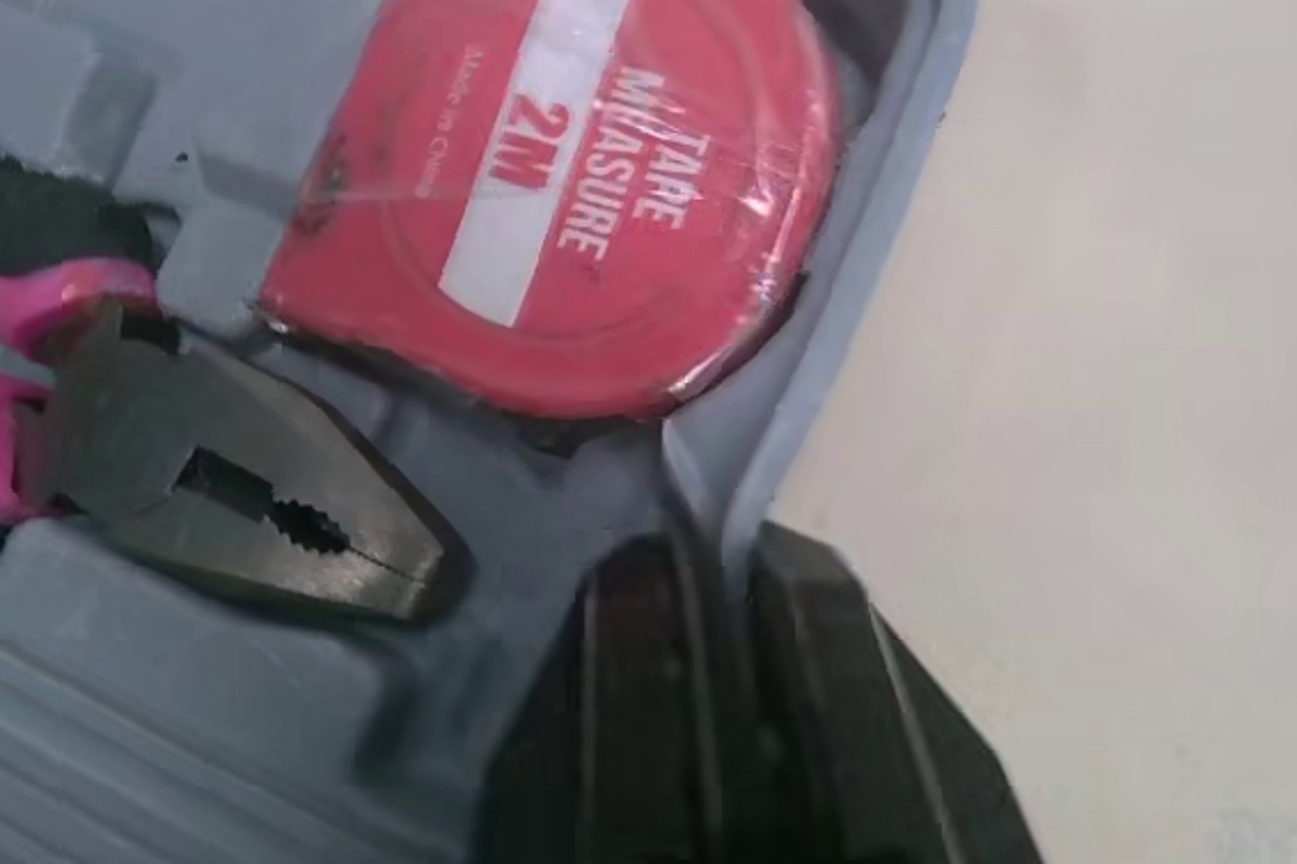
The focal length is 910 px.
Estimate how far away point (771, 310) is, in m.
0.092
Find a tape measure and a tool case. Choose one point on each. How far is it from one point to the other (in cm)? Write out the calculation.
Tape measure: at (564, 198), depth: about 9.2 cm
Tool case: at (218, 789), depth: about 9.5 cm
Offset in the image plane: about 7.2 cm
Depth offset = 9.5 - 9.2 = 0.3 cm
Straight-line distance = sqrt(offset in the image plane^2 + depth offset^2) = sqrt(7.2^2 + 0.3^2) = 7.2 cm
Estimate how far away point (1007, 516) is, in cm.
10.7
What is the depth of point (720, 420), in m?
0.090
